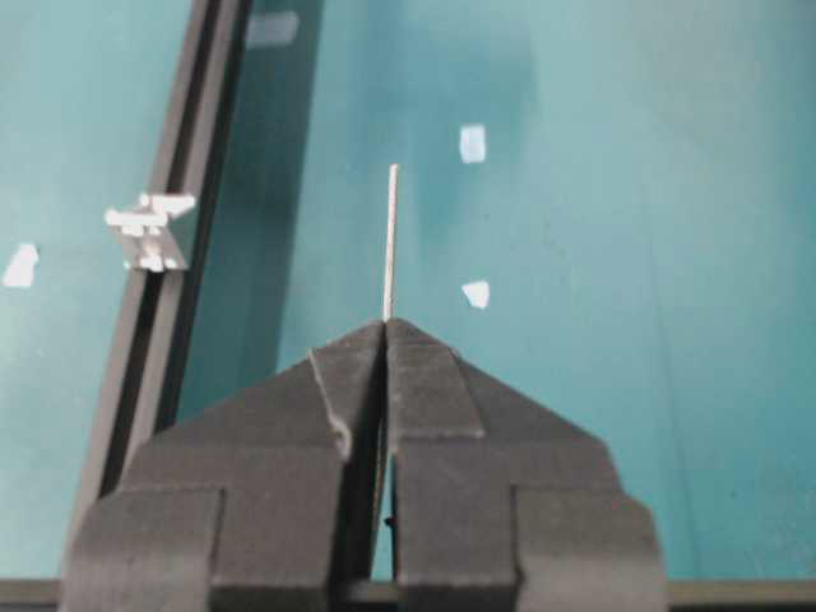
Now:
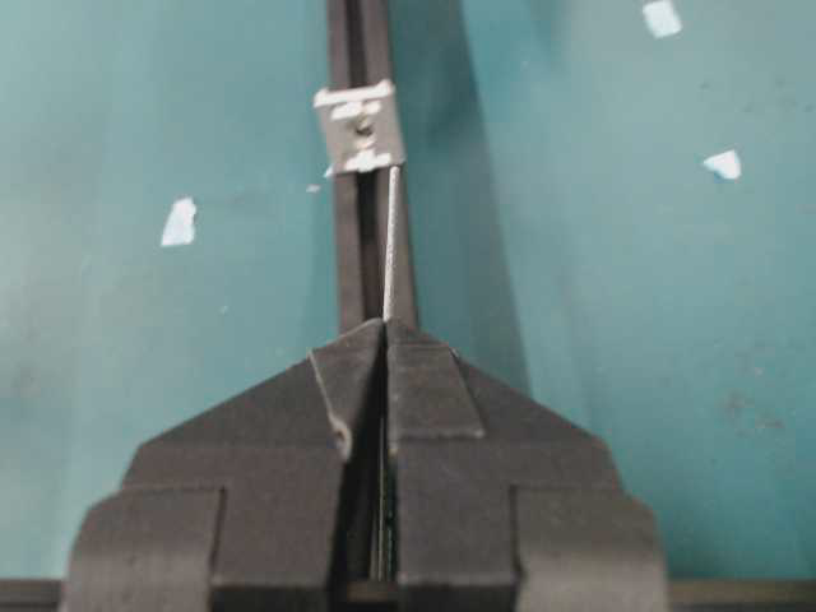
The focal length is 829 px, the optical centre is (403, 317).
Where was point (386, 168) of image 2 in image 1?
[173, 272]
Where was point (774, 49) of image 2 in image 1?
[554, 193]
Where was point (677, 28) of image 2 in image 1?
[482, 158]
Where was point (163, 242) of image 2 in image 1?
[7, 282]
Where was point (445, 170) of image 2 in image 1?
[254, 256]
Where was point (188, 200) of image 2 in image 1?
[31, 246]
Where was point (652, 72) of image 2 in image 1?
[449, 195]
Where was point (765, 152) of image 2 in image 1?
[515, 288]
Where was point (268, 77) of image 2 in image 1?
[129, 138]
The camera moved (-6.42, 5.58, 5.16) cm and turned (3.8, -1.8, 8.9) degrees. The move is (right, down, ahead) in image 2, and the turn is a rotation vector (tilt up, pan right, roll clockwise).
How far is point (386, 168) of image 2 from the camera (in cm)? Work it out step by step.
Same point in image 1: (173, 272)
Lens distortion: small
Corrected for the turn = (173, 272) rotated by (-3.8, 1.8, -8.9) degrees = (201, 361)
Parallax in y = 361 − 168 = 193 px
Pixels from centre = 361 − 317 = 44 px
Depth = (focal length × move down − pixels from centre × move ahead) / parallax = (829 × 5.58 − 44 × 5.16) / 193 = (4625.82 − 227.04) / 193 = 4398.78 / 193 = 22.8 cm
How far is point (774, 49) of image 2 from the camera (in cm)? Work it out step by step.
Same point in image 1: (554, 193)
Lens distortion: small
Corrected for the turn = (554, 193) rotated by (-3.8, 1.8, -8.9) degrees = (563, 224)
Parallax in x = 563 − 774 = -211 px
Pixels from centre = 563 − 403 = 160 px
Depth = (focal length × move right − pixels from centre × move ahead) / parallax = (829 × (-6.42) − 160 × 5.16) / (-211) = (-5322.18 − 825.6) / (-211) = -6147.78 / (-211) = 29.1 cm
